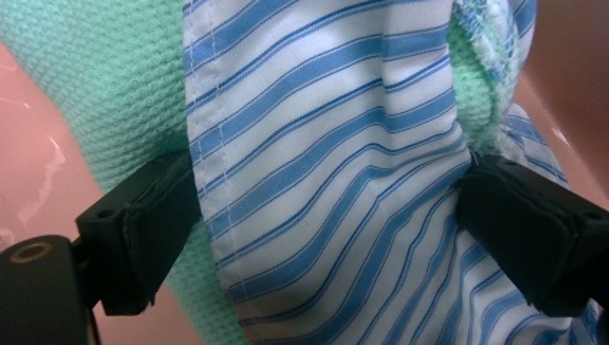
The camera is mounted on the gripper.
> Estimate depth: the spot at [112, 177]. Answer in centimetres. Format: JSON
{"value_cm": 7.9}
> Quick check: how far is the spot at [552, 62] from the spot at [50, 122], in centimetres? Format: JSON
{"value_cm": 16.1}
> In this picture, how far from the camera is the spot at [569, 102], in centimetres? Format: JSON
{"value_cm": 9.7}
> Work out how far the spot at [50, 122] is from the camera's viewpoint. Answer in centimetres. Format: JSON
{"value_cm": 10.4}
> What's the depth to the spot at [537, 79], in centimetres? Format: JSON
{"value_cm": 10.0}
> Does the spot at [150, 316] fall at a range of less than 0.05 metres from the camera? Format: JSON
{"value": false}
